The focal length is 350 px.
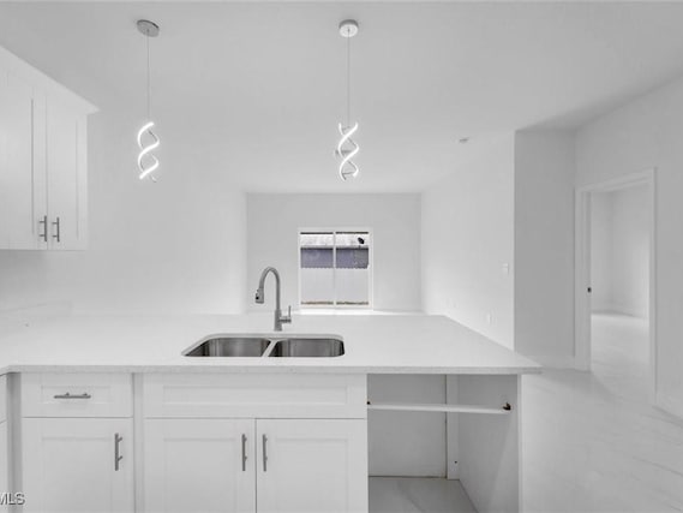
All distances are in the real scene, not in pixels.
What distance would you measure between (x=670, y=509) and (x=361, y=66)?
3031mm

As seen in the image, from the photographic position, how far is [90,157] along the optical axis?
2.68 meters

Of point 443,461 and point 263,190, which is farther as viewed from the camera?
point 263,190

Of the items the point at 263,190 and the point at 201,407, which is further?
the point at 263,190

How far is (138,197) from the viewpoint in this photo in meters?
3.30

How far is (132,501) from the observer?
1335 millimetres

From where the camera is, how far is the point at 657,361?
2.95 metres

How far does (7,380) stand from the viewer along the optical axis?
4.31 feet

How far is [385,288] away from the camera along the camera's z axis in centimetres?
751

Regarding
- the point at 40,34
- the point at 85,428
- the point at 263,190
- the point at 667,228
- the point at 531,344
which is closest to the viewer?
the point at 85,428

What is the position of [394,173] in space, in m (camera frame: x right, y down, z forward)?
(0.83, -1.33, 5.68)

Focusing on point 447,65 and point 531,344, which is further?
point 531,344

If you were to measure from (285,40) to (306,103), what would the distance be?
2.95ft

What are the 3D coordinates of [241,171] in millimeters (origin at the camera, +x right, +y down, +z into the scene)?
(-1537, -1307, 5319)

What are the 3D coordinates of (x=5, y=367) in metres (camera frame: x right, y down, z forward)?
(-1.29, 0.42, 1.28)

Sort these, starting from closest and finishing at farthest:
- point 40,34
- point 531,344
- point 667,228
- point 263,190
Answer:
point 40,34 < point 667,228 < point 531,344 < point 263,190

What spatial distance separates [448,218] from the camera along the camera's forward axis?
5.91 meters

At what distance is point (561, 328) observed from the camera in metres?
3.91

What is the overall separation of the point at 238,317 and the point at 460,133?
3060mm

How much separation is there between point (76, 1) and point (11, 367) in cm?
174

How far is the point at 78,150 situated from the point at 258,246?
17.6ft

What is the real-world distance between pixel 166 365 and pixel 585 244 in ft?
13.7

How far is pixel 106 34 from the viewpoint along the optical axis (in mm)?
1941
